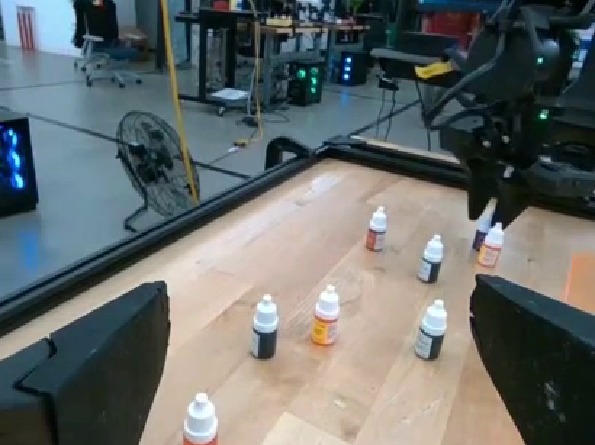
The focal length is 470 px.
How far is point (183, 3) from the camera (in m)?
3.88
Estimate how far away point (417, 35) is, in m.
1.17
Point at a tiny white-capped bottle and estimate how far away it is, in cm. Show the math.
Pixel: (433, 328)
Edges: (424, 359), (440, 300)
Span in pixels = sqrt((440 - 424)**2 + (359 - 300)**2) = 61 px
Real span ~ 4.8 cm
Depth = focal length * real span / span in pixels = 470 * 4.8 / 61 = 37.0 cm
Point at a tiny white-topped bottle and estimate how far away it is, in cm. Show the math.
Pixel: (433, 254)
Edges: (426, 282), (436, 235)
Span in pixels = sqrt((436 - 426)**2 + (282 - 235)**2) = 48 px
Real span ~ 4.8 cm
Depth = focal length * real span / span in pixels = 470 * 4.8 / 48 = 47.0 cm
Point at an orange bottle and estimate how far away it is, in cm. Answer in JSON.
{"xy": [200, 426], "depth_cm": 25.3}
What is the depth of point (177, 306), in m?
0.40
